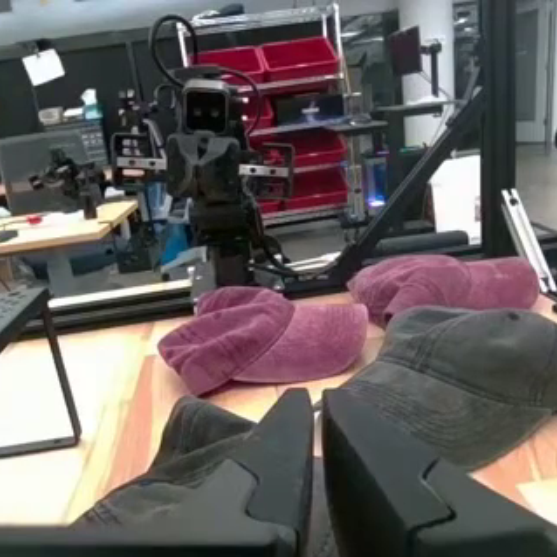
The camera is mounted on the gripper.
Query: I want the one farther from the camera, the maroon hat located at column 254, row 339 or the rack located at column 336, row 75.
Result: The rack.
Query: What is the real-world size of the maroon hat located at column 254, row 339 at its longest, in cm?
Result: About 20.6 cm.
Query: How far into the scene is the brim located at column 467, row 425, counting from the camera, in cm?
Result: About 39.6 cm.
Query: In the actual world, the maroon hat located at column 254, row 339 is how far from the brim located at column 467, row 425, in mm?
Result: About 213 mm.
